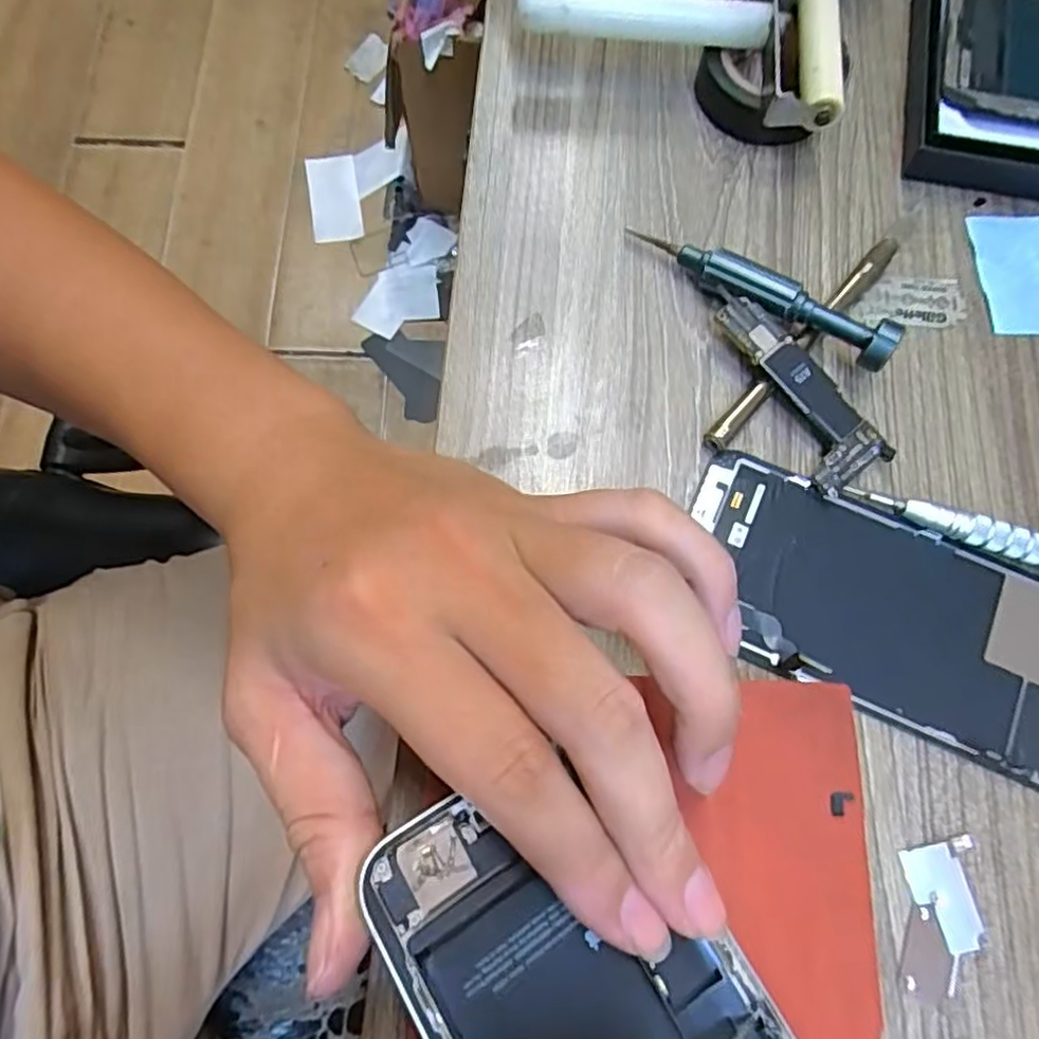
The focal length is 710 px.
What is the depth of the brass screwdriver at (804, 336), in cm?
26.5
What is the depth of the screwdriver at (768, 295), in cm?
25.9
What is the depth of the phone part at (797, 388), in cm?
25.2
